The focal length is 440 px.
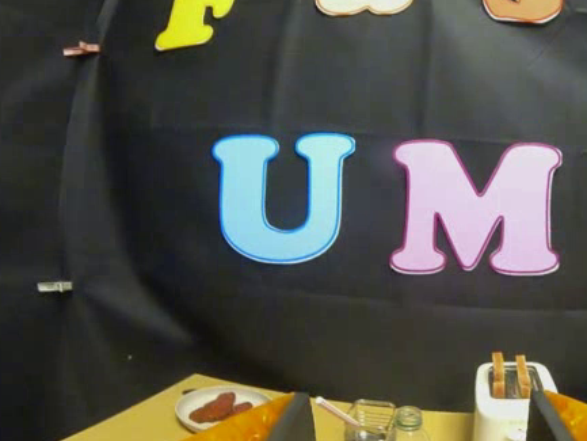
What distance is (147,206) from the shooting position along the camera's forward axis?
3.655ft

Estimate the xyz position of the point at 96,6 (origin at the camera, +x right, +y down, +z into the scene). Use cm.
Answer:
(-72.1, -78.0, 121.7)

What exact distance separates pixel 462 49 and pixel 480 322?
69.3cm

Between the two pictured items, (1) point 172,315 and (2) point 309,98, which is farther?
(1) point 172,315

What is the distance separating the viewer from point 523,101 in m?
0.829

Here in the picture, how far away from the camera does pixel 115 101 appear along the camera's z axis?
1174 mm

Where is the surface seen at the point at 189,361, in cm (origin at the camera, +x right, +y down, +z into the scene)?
(-29.8, 41.8, 111.4)

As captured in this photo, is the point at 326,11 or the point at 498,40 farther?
the point at 326,11

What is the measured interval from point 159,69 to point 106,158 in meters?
0.308

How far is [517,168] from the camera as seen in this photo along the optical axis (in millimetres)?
827

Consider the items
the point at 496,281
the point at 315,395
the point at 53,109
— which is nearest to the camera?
the point at 496,281

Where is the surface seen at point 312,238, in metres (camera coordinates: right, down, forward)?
(0.040, 0.043, 0.960)

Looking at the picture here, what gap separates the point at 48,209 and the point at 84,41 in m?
0.594

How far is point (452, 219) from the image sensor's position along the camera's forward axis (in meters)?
0.866

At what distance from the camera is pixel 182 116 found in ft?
3.571

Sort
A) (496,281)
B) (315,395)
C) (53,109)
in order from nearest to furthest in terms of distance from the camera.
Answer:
1. (496,281)
2. (315,395)
3. (53,109)

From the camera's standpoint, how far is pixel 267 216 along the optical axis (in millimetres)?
998

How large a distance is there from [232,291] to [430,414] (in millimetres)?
538

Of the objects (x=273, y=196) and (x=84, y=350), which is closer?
(x=273, y=196)

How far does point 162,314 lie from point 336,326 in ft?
1.633

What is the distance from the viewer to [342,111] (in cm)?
95.4

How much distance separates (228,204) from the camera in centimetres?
102.8

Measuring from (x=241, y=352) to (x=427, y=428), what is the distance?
1.601 feet
